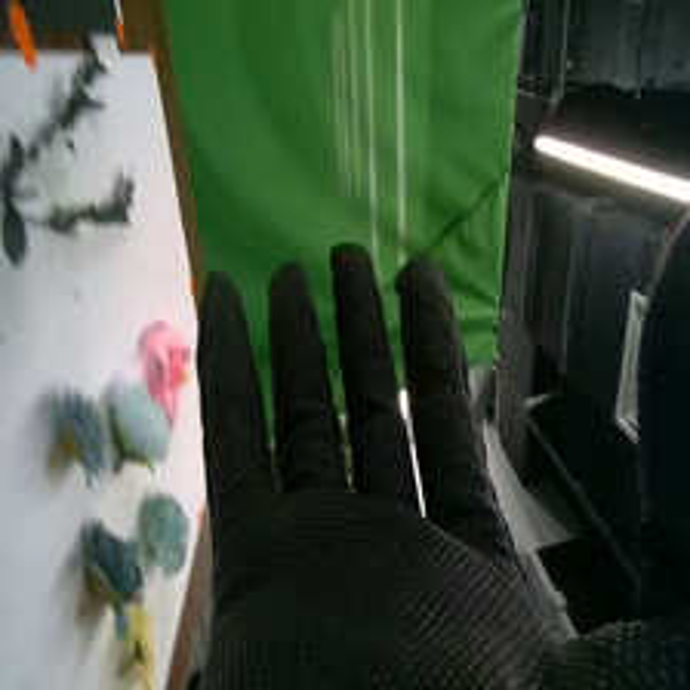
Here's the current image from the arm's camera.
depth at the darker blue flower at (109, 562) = 23.4 centimetres
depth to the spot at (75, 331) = 23.6 centimetres
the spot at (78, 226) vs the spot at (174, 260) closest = The spot at (78, 226)
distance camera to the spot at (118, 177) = 29.7 centimetres
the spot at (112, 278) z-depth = 28.0 centimetres
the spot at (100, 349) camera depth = 26.0 centimetres
